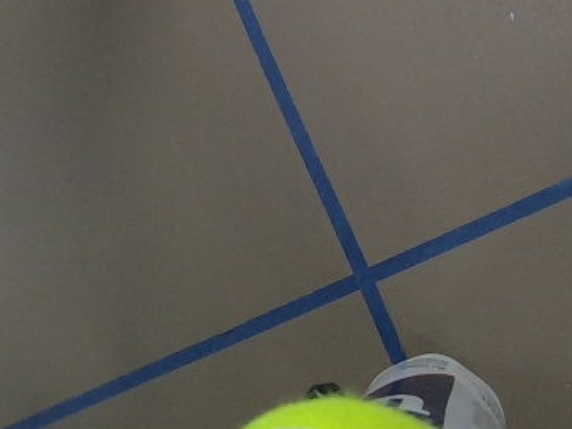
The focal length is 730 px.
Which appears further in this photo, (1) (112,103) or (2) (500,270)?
(1) (112,103)

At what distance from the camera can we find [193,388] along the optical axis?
467mm

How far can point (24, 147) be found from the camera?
1.732 ft

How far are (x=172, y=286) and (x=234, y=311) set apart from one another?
4.6cm

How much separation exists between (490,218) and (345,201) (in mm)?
86

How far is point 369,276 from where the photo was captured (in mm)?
439

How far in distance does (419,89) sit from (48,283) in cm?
28.6

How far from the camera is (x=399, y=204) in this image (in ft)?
1.435

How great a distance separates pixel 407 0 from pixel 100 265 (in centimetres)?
26.8

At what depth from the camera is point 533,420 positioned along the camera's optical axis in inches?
15.84

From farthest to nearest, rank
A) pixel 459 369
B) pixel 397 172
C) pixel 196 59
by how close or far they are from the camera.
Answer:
pixel 196 59 > pixel 397 172 > pixel 459 369

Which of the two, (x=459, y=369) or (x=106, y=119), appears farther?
(x=106, y=119)

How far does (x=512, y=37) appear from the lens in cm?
42.6

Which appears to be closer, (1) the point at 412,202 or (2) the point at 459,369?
(2) the point at 459,369

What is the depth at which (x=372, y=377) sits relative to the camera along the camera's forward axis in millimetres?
431

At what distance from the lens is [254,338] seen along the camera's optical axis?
0.458m

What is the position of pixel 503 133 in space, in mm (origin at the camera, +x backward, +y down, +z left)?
(-422, -47, -126)

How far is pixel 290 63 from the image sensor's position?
0.469 metres

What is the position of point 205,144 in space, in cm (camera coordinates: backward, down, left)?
(-48.2, -4.7, 5.4)

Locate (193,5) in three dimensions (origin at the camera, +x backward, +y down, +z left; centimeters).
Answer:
(-49.6, -14.4, 6.4)

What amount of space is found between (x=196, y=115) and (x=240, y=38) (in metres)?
0.060

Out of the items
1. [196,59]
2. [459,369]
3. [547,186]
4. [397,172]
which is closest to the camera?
[459,369]
